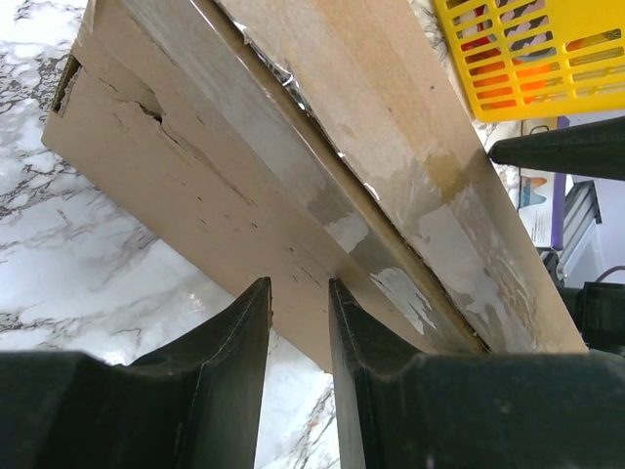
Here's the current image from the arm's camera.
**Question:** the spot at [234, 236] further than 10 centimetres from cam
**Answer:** yes

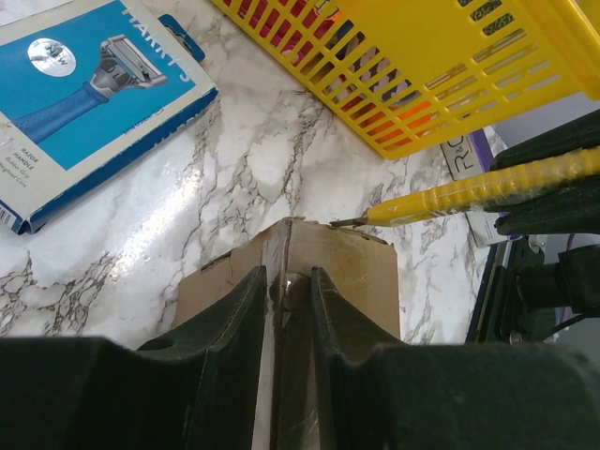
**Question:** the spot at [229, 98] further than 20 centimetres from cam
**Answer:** yes

